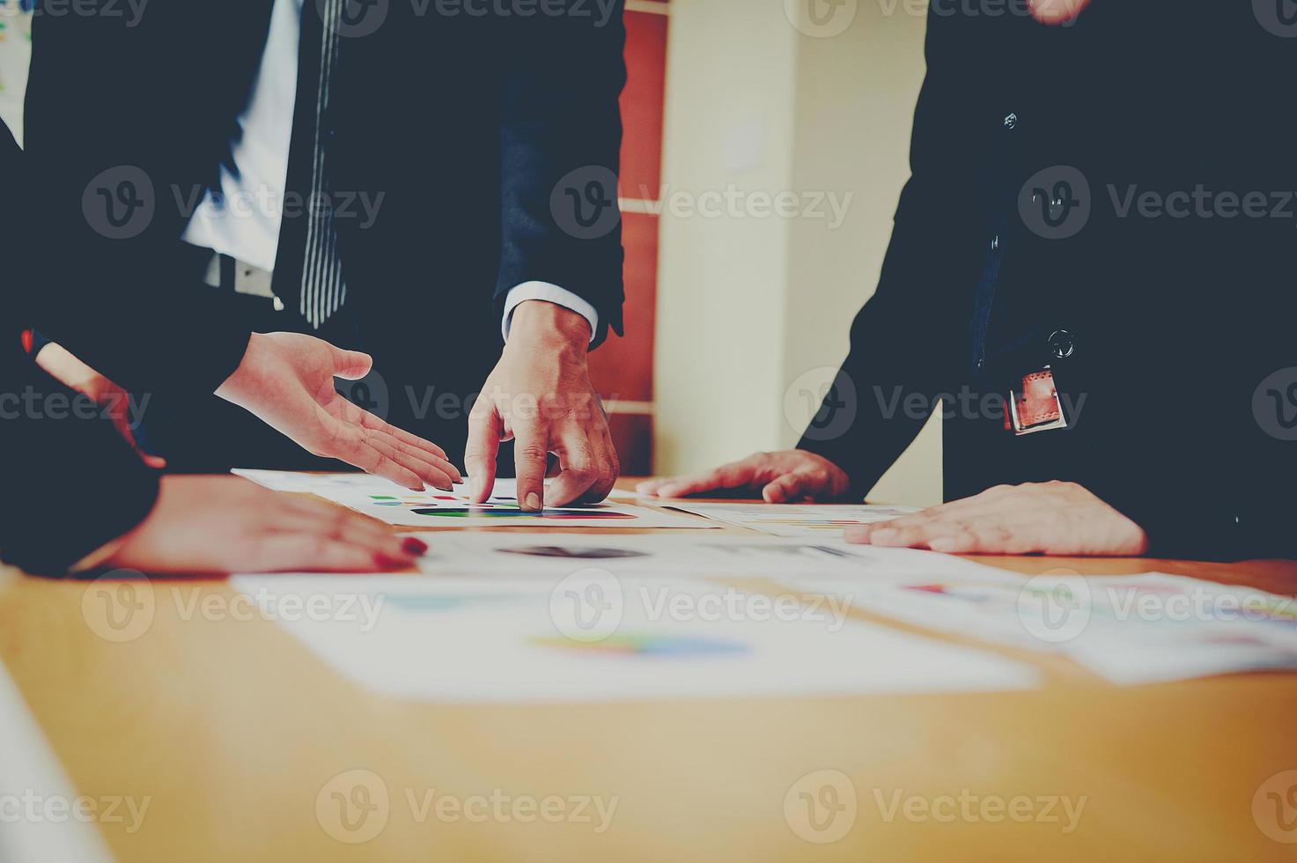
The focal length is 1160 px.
(1) How much further away from here is point (216, 84) than the white dress shirt cuff at pixel (548, 298) (millimetres)? Leave out the unit.
Solution: 181
(2) For this image, determine the depth of the white paper document at pixel (607, 643). Answer in millimetres. Leave out the unit.
Solution: 452
(3) How far off is point (82, 109) from whoever took this picture (millimetres)? Leave out the unit.
Solution: 1115
